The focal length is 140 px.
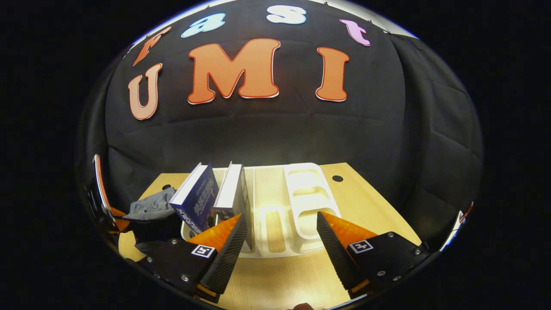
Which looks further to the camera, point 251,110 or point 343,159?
point 343,159

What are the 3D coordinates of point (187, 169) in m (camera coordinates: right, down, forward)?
(-0.489, 0.069, 0.639)

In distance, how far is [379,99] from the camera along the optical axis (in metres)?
0.521

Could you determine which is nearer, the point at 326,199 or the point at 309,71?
the point at 326,199

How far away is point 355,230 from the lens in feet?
0.287

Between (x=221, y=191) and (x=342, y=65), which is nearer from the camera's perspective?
(x=221, y=191)

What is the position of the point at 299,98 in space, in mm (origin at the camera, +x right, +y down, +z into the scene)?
(94, -276, 506)

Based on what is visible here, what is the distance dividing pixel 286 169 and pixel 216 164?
0.444 m

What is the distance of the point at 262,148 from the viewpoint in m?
0.638

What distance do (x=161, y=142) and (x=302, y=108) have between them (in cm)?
70.6

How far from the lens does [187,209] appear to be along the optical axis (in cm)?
18.2

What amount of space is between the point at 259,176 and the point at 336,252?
34.8 cm

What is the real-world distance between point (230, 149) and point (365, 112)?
718 mm

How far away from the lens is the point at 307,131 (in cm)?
60.8

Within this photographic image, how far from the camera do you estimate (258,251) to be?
0.303 meters

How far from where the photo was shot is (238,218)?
0.131m

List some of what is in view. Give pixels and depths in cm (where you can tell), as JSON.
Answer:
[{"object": "schoolbag", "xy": [150, 204]}, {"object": "bookshelf", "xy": [301, 193], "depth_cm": 32.5}]

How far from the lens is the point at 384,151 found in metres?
0.717
